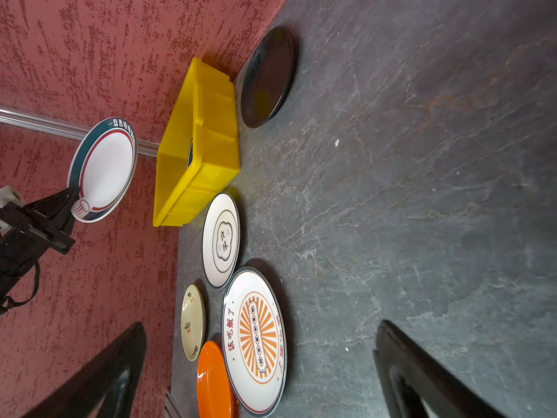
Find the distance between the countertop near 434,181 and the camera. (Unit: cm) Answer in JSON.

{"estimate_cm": 19.5}

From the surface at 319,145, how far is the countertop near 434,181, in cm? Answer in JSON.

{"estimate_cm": 13.4}

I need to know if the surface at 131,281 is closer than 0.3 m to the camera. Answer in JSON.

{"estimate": false}

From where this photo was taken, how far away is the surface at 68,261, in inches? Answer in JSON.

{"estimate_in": 24.0}

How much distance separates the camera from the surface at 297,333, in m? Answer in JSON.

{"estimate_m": 0.294}

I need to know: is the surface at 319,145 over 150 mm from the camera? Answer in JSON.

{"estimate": true}

